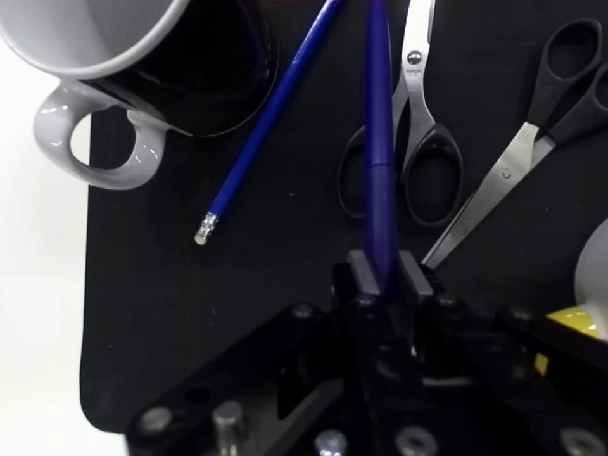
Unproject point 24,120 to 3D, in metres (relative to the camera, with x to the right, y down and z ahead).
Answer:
(-0.179, -0.069, 0.274)

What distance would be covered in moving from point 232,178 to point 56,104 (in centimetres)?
8.9

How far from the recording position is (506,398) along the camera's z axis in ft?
0.263

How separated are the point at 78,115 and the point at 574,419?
0.598ft

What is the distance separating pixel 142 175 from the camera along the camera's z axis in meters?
0.227

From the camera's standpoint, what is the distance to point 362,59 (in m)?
0.226

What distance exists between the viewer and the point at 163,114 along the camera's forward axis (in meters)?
0.198

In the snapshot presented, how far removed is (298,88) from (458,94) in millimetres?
81

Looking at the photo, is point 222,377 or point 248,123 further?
point 248,123

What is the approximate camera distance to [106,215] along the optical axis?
25.7 cm

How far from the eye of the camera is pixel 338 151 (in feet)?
0.745

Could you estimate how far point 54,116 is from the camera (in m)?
0.167

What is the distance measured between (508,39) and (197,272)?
0.655ft

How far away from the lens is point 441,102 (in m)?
0.217

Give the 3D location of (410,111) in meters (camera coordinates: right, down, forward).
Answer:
(0.053, -0.058, 0.216)

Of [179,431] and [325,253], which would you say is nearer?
[179,431]

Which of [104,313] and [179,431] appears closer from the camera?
[179,431]

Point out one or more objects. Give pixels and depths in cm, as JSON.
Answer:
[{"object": "black mug", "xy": [213, 69], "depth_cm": 18.3}, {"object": "blue pen", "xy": [379, 145], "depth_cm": 17.2}]
